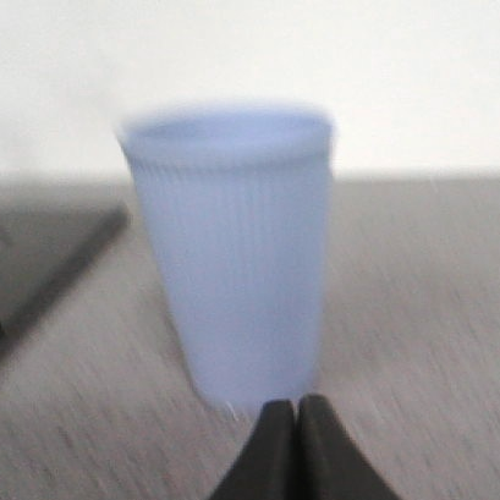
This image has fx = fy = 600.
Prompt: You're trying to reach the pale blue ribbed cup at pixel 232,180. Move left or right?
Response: I'm going with left.

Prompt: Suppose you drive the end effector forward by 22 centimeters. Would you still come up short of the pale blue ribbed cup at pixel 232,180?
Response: no

